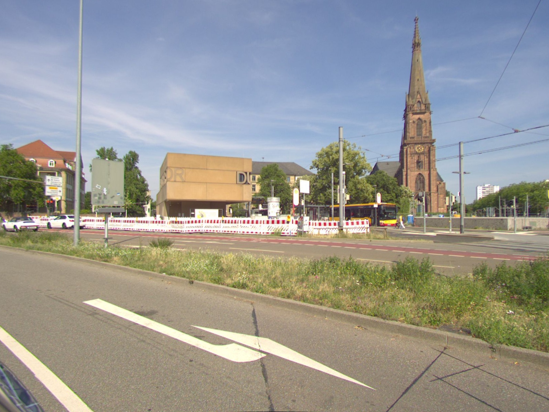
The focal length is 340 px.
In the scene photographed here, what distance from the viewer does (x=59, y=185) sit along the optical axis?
1679 inches

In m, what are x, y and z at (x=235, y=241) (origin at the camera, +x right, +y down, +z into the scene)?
(-2.20, 1.94, 19.06)

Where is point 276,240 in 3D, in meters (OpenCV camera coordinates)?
(0.12, 1.91, 19.50)

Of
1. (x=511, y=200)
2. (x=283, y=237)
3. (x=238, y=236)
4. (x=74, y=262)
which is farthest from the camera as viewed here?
(x=511, y=200)

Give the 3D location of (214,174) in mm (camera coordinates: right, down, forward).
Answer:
(-6394, -3232, 36738)

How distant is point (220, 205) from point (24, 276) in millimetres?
32907

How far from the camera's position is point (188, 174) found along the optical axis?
35.7 meters

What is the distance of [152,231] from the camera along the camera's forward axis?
100ft

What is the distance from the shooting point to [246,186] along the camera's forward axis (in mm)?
38023

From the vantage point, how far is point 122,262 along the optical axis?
9.43 meters

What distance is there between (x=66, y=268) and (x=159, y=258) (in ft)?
7.77

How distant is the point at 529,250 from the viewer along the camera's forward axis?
585 inches

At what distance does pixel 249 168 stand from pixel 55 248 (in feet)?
86.2

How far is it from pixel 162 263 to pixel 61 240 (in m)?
9.71

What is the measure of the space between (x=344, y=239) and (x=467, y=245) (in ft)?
20.9

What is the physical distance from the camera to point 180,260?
32.0ft

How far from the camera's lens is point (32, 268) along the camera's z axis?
9.32 metres

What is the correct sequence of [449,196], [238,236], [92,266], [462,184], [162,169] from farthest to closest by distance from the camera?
1. [162,169]
2. [449,196]
3. [462,184]
4. [238,236]
5. [92,266]

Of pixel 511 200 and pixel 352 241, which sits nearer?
pixel 352 241

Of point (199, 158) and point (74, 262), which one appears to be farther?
point (199, 158)

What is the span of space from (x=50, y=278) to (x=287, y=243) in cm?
1150

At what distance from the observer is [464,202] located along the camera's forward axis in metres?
27.1
